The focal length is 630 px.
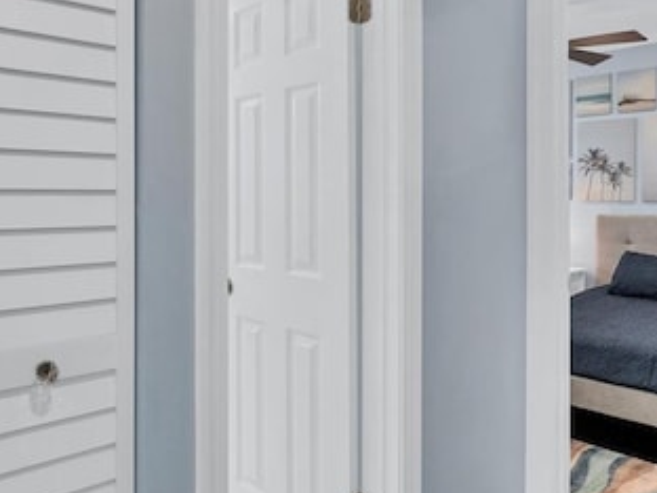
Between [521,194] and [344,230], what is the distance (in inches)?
32.6

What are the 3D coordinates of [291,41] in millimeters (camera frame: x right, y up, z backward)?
(-124, 684, -2045)

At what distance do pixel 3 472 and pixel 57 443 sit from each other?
10 centimetres

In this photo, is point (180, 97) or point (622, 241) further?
point (622, 241)

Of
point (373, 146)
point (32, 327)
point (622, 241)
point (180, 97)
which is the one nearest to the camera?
point (32, 327)

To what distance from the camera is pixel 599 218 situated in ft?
18.5

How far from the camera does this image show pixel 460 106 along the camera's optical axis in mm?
2114

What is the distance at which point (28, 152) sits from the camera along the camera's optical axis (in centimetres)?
101

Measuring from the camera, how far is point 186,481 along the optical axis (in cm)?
132

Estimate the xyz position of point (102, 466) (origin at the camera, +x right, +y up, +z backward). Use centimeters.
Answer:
(-43, -41, -117)

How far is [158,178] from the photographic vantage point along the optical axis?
1.22 metres

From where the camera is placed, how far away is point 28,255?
3.39 feet

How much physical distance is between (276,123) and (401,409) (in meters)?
0.97

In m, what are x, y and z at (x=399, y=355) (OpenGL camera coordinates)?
(0.18, -0.30, -1.91)

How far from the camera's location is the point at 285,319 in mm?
2163

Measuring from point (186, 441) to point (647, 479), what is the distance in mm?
2623

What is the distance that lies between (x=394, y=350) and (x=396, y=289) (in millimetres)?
174

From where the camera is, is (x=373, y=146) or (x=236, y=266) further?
(x=236, y=266)

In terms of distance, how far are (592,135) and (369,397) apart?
14.5 ft

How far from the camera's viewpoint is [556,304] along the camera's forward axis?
2.50 meters

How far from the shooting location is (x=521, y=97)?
95.0 inches

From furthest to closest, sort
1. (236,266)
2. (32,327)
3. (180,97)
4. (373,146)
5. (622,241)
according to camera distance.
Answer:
(622,241)
(236,266)
(373,146)
(180,97)
(32,327)

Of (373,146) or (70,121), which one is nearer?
(70,121)
